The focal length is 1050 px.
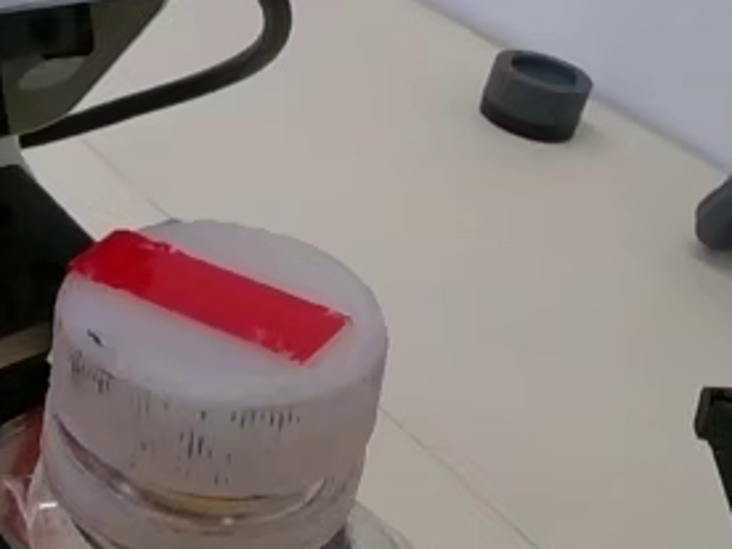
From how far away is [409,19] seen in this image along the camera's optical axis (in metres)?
0.787

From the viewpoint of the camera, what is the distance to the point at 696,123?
0.708 m

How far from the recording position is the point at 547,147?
0.654m

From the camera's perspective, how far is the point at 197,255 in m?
0.126

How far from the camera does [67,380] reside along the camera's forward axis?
0.112 metres

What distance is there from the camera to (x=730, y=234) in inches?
22.82

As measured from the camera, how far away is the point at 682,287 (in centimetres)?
53.5

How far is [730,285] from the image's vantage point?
1.799 ft

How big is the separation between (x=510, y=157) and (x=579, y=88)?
70 millimetres

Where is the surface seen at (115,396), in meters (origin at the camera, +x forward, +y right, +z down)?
(0.107, -0.026, 0.013)

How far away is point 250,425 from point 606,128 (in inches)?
24.64

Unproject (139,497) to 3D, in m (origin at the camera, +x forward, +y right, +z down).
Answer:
(0.112, -0.025, 0.024)

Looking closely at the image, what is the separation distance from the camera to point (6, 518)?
12.8cm

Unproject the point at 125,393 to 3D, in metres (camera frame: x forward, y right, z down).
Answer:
(0.106, -0.025, 0.012)

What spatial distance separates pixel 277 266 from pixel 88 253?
0.023 m

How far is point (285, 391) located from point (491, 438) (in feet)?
0.998
